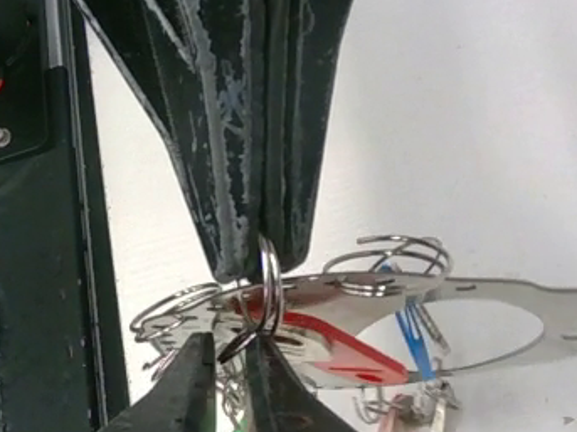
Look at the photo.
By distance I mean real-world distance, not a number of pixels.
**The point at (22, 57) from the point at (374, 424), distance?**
0.358m.

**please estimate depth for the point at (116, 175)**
0.479m.

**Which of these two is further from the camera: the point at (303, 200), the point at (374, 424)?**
The point at (374, 424).

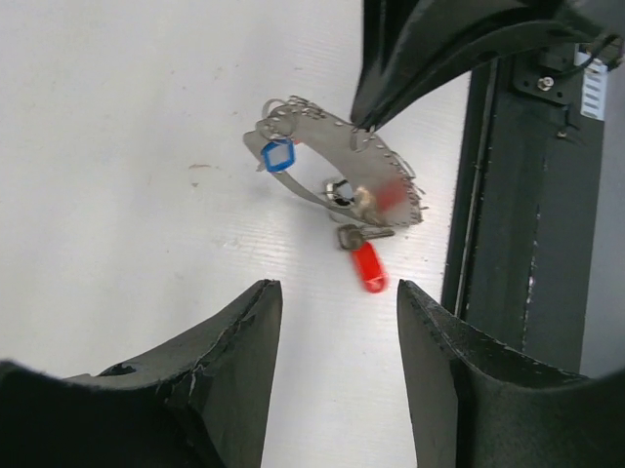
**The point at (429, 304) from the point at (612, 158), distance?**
0.443m.

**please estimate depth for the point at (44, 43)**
0.364m.

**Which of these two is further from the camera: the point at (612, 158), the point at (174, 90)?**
The point at (612, 158).

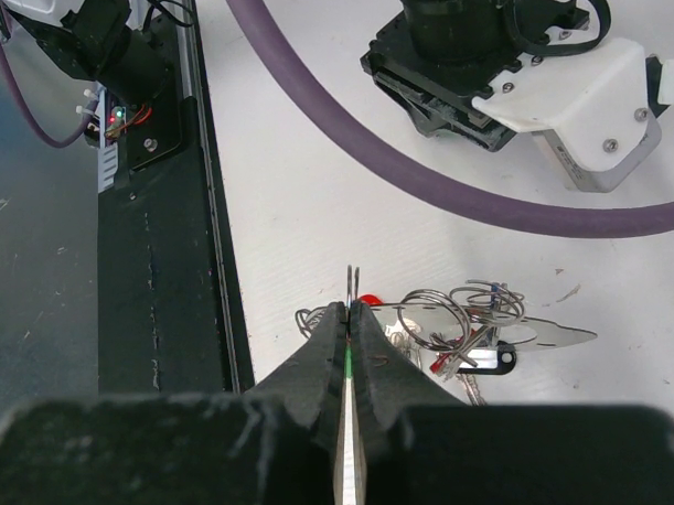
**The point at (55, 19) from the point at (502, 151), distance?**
0.384m.

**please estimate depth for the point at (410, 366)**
0.093m.

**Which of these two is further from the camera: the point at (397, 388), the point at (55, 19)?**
The point at (55, 19).

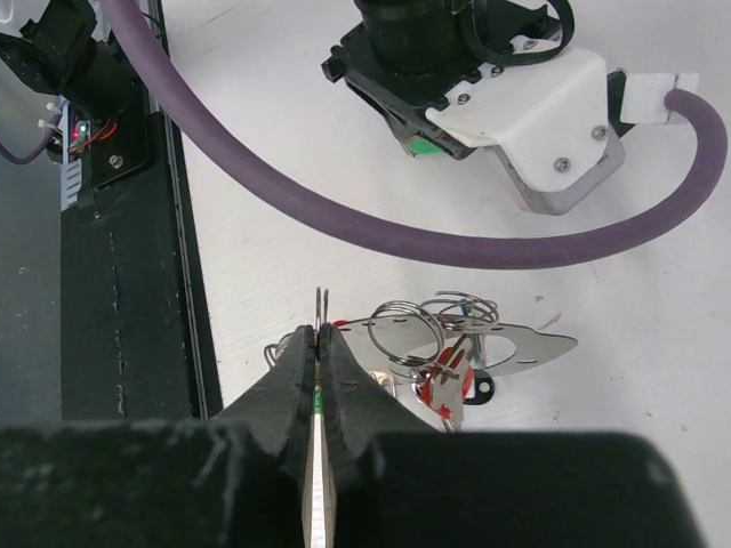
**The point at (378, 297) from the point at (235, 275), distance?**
0.121m.

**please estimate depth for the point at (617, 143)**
0.206m.

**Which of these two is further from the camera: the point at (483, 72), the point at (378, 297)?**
The point at (378, 297).

